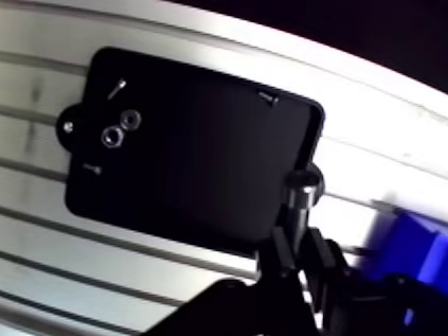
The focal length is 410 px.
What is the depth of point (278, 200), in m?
0.361
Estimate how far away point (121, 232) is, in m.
0.374
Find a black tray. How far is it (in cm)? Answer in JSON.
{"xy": [190, 159], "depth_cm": 34.7}
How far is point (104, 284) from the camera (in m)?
0.395
